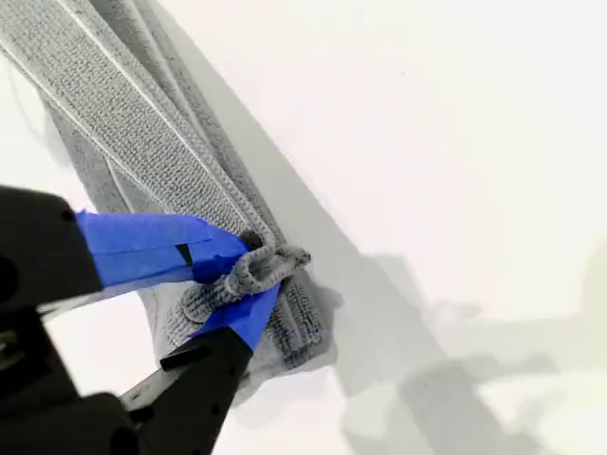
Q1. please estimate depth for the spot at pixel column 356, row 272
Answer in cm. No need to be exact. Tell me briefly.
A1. 17 centimeters, roughly.

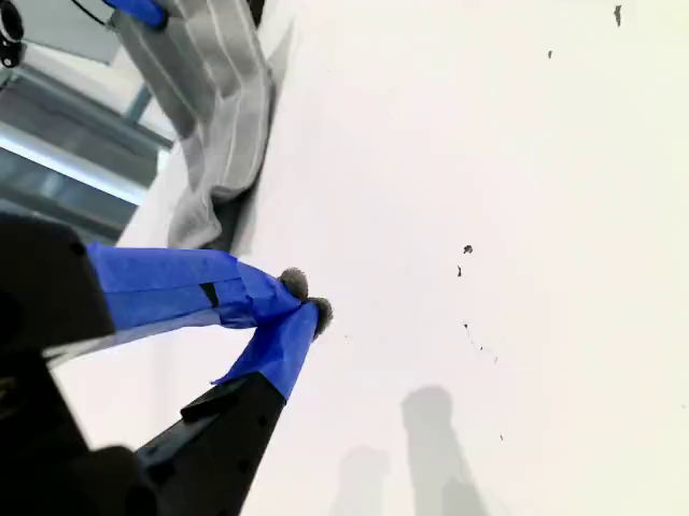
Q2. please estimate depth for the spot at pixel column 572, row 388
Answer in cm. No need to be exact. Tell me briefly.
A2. 13 centimeters, roughly.

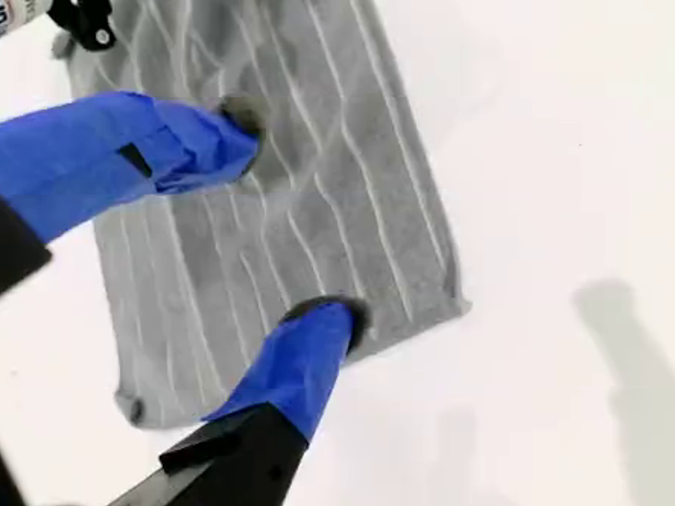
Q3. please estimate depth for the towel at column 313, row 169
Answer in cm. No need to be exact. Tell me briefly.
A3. 34 centimeters, roughly.

